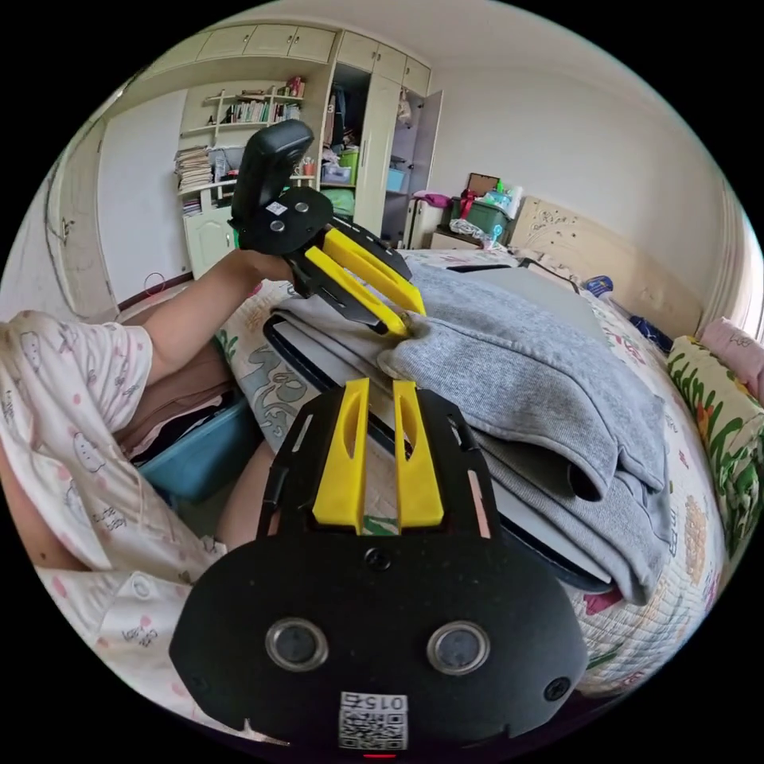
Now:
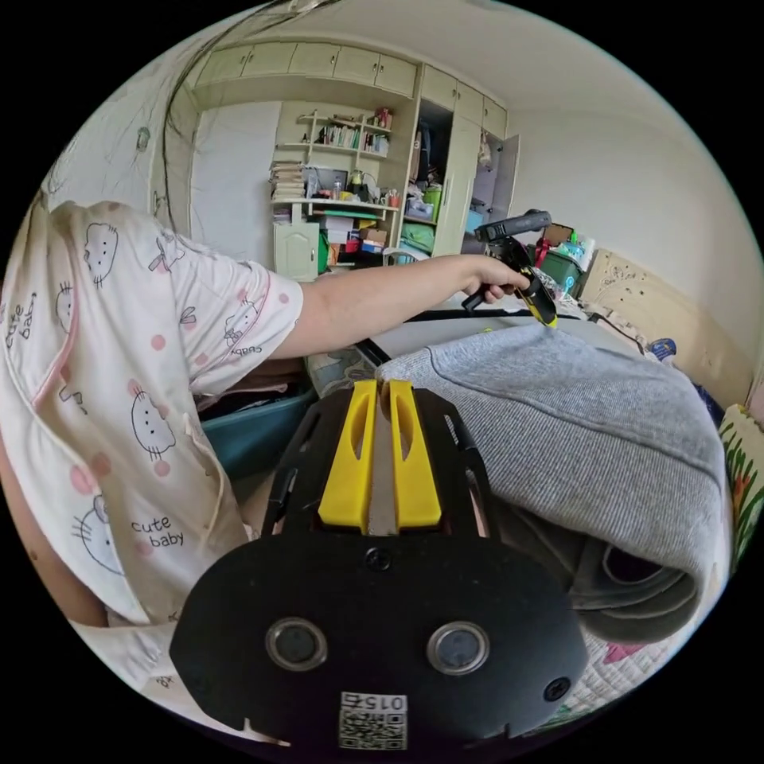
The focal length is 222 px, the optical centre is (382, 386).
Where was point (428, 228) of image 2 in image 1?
[347, 191]
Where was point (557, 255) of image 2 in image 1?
[483, 204]
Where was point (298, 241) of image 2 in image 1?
[211, 229]
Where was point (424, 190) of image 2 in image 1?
[340, 154]
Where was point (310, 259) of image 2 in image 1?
[226, 245]
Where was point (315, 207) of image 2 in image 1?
[225, 189]
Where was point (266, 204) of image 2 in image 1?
[174, 197]
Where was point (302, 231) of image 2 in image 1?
[214, 218]
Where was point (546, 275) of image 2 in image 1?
[473, 226]
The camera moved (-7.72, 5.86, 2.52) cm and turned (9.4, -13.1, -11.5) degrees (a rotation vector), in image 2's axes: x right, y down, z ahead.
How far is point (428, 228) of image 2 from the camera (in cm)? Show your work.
Match in image 1: (347, 191)
Lens distortion: too large to triangulate
Depth by eye ≈ 324.3 cm
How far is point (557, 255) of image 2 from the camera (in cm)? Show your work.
Match in image 1: (483, 204)
Lens distortion: too large to triangulate
Depth by eye ≈ 218.1 cm
